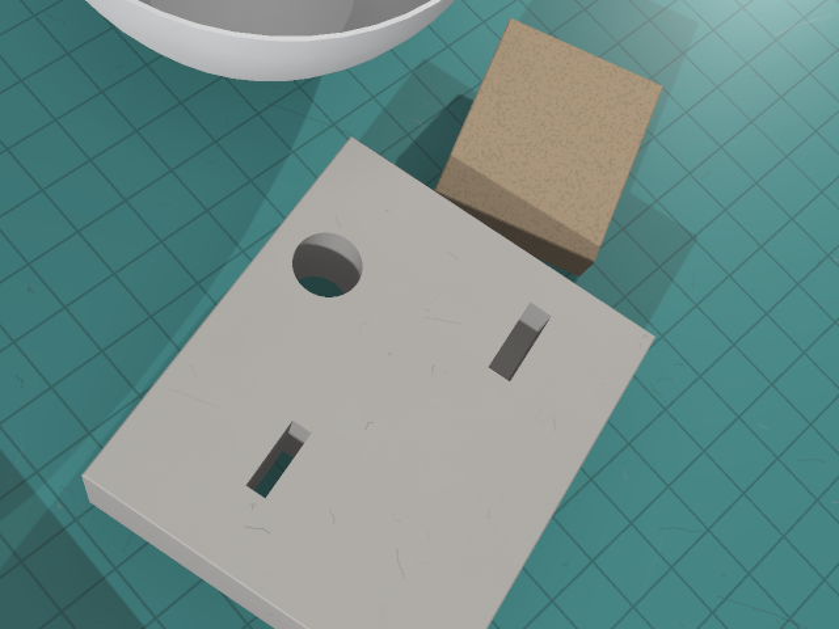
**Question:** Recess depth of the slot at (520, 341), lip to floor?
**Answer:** 0.6 in

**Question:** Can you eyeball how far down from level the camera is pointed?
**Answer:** 66 degrees

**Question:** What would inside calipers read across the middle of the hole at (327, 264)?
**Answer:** 0.9 in

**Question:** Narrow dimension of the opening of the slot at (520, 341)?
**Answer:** 0.3 in

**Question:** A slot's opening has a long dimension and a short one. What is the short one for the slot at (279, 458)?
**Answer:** 0.3 in

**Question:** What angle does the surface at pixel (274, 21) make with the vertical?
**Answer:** 90 degrees

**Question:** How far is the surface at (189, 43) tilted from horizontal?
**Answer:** 78 degrees

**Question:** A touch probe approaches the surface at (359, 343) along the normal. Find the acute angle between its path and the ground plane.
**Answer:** 90 degrees

